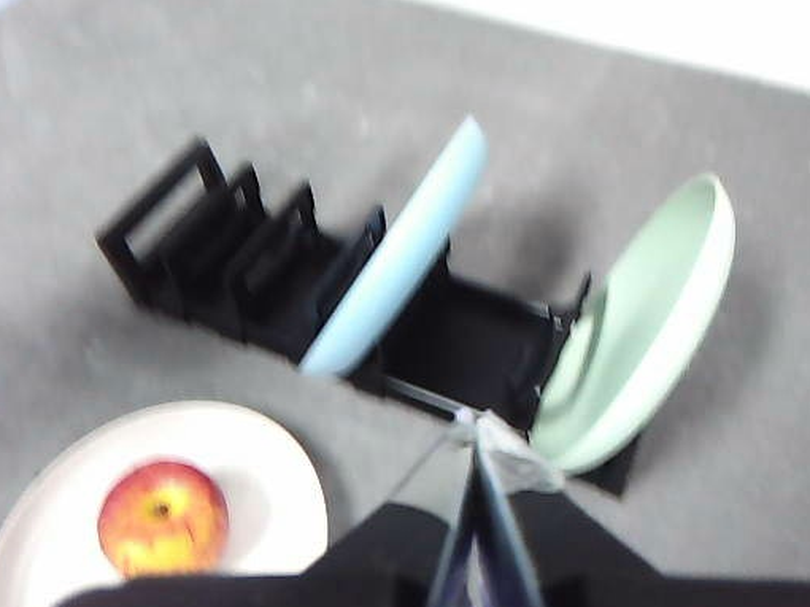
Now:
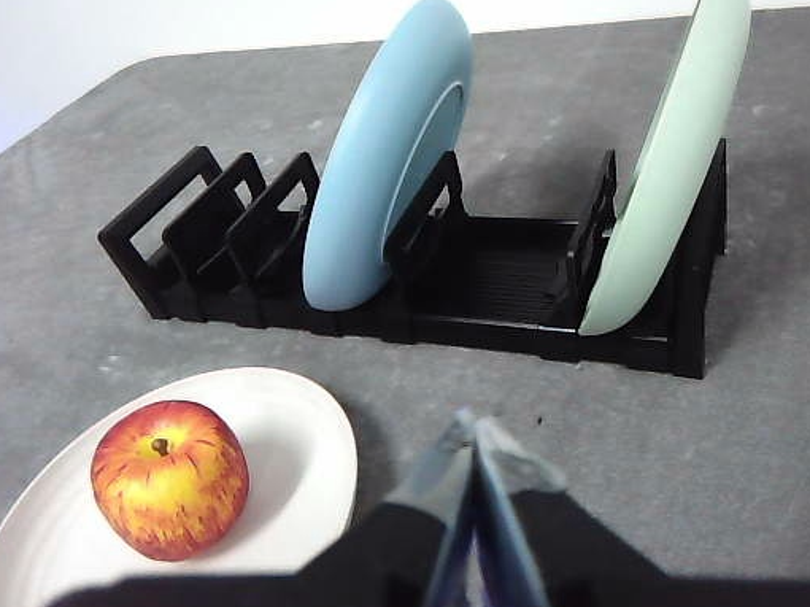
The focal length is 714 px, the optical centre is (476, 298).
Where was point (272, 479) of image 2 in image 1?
[248, 517]
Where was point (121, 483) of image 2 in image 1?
[126, 544]
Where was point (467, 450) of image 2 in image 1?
on the gripper
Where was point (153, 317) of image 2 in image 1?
[135, 302]
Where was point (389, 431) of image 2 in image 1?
[352, 489]
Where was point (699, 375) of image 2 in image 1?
[618, 495]
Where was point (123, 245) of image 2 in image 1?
[119, 247]
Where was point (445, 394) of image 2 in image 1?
[405, 461]
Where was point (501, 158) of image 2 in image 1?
[486, 192]
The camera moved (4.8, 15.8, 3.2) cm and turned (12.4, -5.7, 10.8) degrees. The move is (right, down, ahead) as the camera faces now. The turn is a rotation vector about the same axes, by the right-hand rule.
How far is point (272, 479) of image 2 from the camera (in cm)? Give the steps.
Same point in image 1: (248, 517)
Lens distortion: small
Corrected for the turn = (248, 517) rotated by (-12.4, 5.7, -10.8) degrees = (368, 729)
Shift in y = 729 - 479 = 250 px
Pixels from centre = 729 - 298 = 431 px
Depth = (focal length · move down - pixels from centre · move ahead) / shift = (714 · 15.8 - 431 · 3.2) / 250 = (11281.2 - 1379.2) / 250 = 9902 / 250 = 39.6 cm
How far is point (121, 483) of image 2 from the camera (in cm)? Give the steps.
Same point in image 1: (126, 544)
Lens distortion: small
Corrected for the turn = (126, 544) rotated by (-12.4, 5.7, -10.8) degrees = (246, 780)
Shift in y = 780 - 483 = 297 px
Pixels from centre = 780 - 298 = 482 px
Depth = (focal length · move down - pixels from centre · move ahead) / shift = (714 · 15.8 - 482 · 3.2) / 297 = (11281.2 - 1542.4) / 297 = 9738.8 / 297 = 32.8 cm
